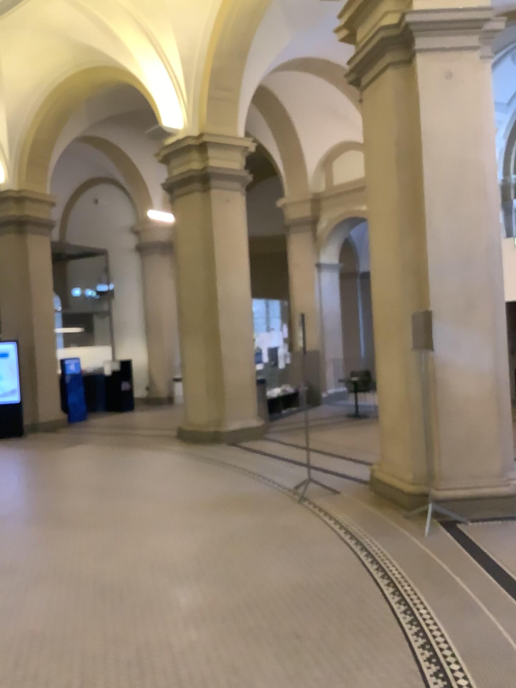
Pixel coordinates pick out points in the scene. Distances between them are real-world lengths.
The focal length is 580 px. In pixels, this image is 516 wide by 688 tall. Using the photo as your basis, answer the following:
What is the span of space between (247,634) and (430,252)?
333 cm

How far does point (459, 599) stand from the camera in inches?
132

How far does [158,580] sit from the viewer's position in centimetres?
381

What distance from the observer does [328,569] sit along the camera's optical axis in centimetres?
384

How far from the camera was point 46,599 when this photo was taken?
3.63 m

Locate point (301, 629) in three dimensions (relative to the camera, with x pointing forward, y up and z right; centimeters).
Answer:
(311, -157, 24)

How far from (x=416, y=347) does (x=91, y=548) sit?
3.04 meters

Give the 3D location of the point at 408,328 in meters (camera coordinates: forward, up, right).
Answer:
(4.89, 0.07, 1.28)

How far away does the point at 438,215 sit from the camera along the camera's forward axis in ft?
16.4

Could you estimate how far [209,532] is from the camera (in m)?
4.65

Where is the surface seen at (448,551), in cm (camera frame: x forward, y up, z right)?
(406, -151, 135)

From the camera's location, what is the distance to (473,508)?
486 centimetres

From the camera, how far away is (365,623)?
10.3 feet

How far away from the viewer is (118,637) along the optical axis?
3137mm
